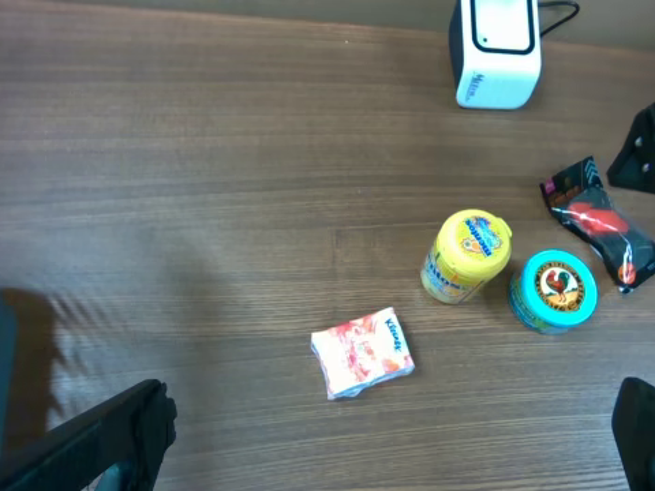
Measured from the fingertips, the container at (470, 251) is 24.6 centimetres away.
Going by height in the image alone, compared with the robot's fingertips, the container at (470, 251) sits higher.
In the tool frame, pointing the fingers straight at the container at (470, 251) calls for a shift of 5.7 centimetres right and 7.8 centimetres down.
